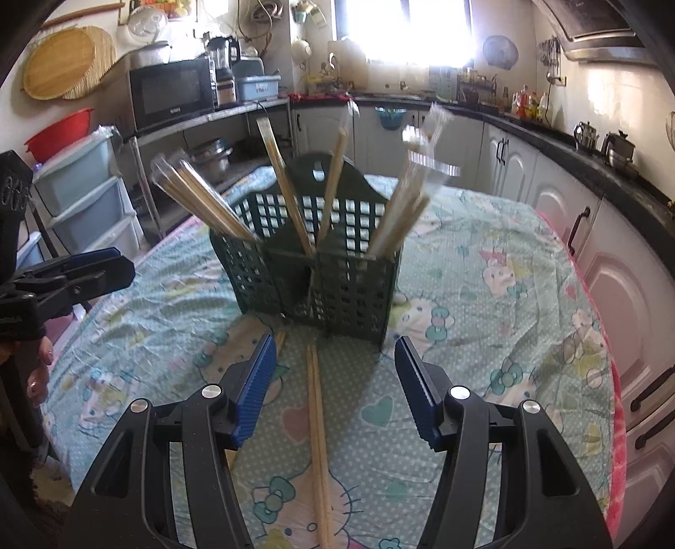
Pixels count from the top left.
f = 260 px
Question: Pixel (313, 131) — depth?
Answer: 154.2 centimetres.

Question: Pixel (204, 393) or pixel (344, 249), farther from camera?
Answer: Pixel (344, 249).

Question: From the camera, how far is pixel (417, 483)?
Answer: 14.3 centimetres.

